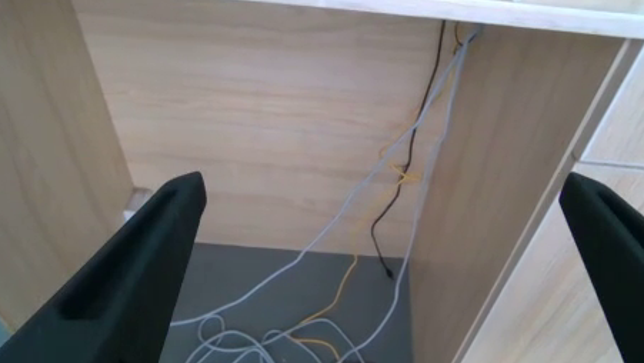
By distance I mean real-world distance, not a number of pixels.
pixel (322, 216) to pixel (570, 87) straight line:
85 centimetres
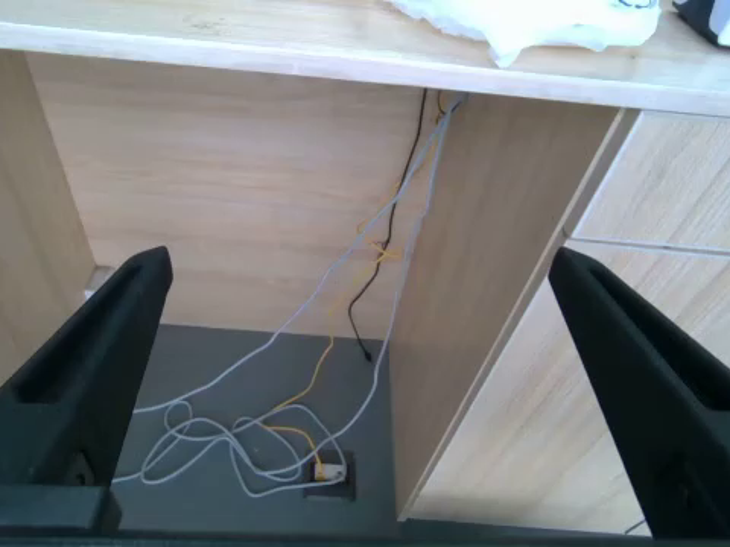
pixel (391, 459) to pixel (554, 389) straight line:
59 centimetres
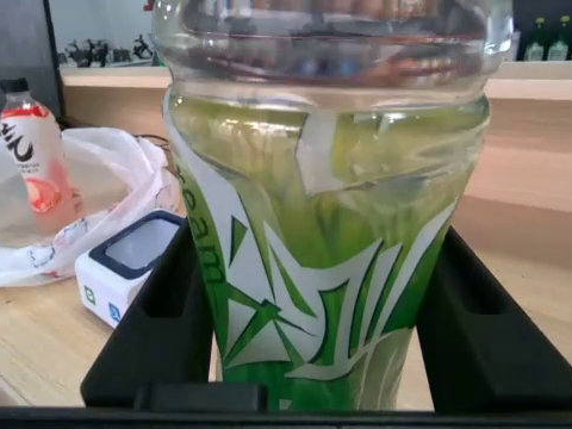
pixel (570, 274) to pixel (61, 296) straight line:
52 centimetres
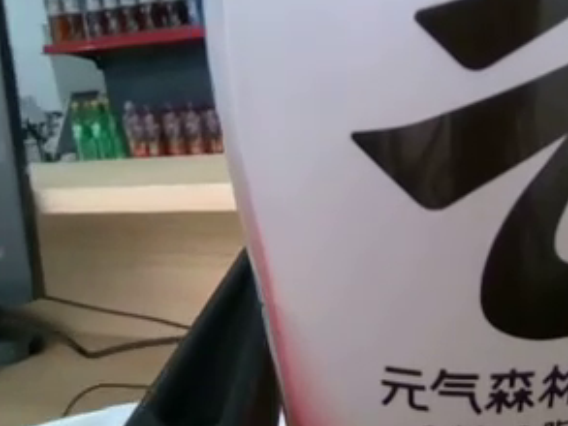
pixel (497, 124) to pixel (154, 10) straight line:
213 centimetres
